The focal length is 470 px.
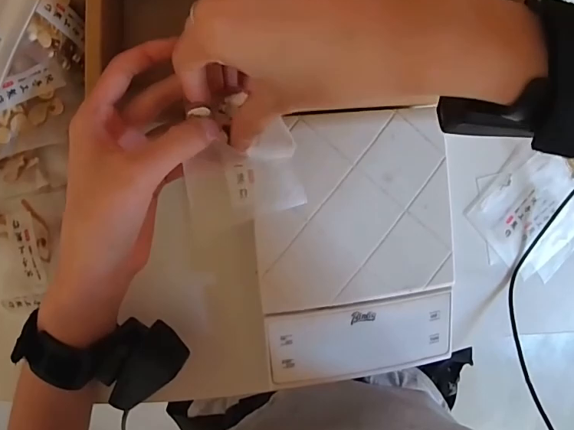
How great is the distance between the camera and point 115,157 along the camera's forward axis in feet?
0.674

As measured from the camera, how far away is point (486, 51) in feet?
0.472

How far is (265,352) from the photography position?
0.305 m

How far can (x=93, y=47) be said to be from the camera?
9.61 inches

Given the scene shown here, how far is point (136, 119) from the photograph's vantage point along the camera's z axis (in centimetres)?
24.0

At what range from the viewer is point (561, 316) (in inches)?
14.00

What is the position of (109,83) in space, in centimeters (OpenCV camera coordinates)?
(-9.3, -6.6, 22.6)

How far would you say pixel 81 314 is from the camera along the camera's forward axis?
0.217m

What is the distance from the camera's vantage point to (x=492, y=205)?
1.097 feet

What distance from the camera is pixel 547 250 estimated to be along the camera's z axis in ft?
1.128

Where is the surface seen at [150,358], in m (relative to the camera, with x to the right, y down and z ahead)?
(-0.077, 0.085, 0.256)
